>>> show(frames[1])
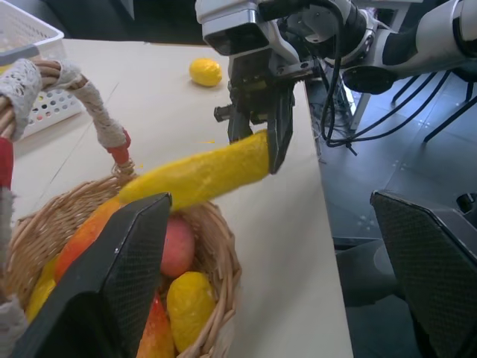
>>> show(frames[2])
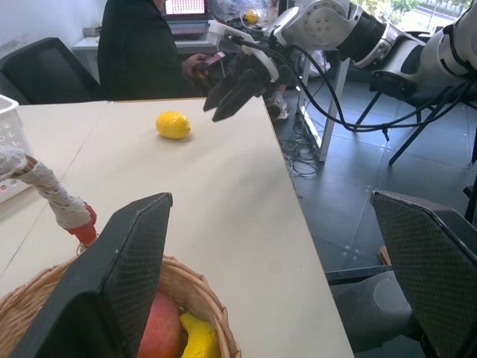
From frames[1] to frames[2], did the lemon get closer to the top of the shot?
no
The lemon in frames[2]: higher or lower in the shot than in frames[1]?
lower
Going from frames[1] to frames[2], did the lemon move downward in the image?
yes
